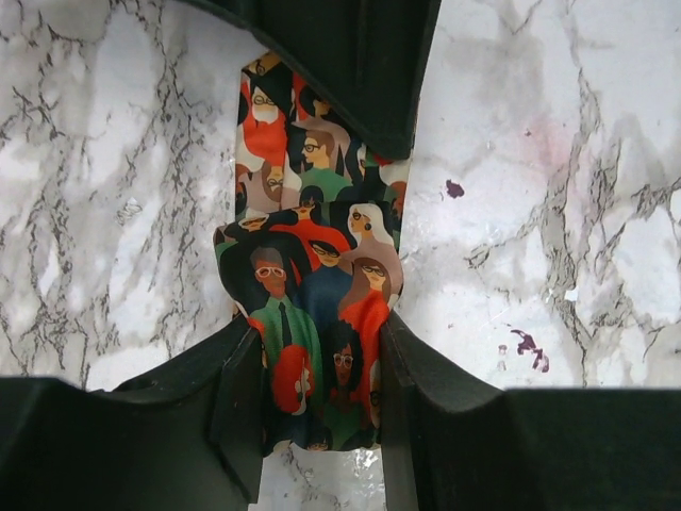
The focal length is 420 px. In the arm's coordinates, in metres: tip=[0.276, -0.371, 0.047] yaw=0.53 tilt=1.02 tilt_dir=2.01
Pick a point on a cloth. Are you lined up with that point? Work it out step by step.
Cloth: pixel (309, 261)
Where the gripper would land if lowered straight down: (325, 313)
Error right in the picture: about -0.008 m
Error up in the picture: about 0.014 m
Picture right, in the arm's axes = (cos(yaw), sin(yaw)) = (cos(0.53), sin(0.53)) = (0.863, 0.506)
Picture up, in the arm's axes = (-sin(yaw), cos(yaw)) = (-0.506, 0.863)
Move = error right * picture right + error up * picture up = -0.008 * (0.863, 0.506) + 0.014 * (-0.506, 0.863) = (-0.014, 0.008) m
Target = tip + move = (0.276, -0.371) + (-0.014, 0.008) = (0.262, -0.363) m
Length of the move = sqrt((-0.014)^2 + 0.008^2) = 0.016 m
Lined up (within 0.02 m)? 0.016 < 0.02, so yes
